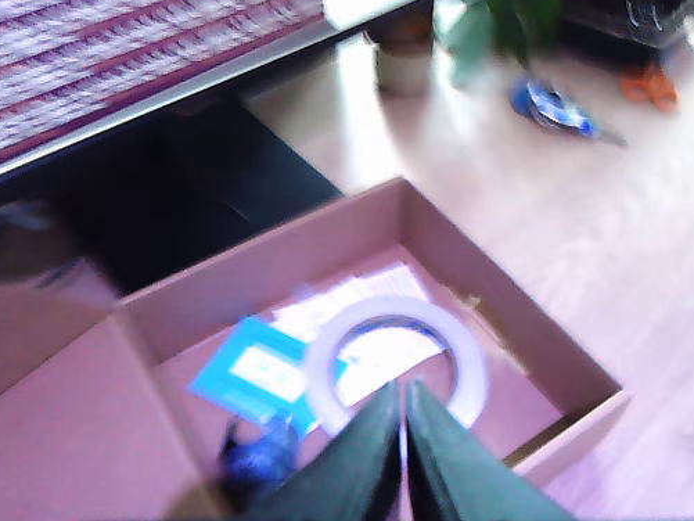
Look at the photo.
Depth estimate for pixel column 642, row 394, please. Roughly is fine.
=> Along the camera's viewing axis, pixel column 642, row 394 is 39 centimeters out.
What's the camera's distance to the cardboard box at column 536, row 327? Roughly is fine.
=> In this image, the depth of the cardboard box at column 536, row 327 is roughly 37 centimeters.
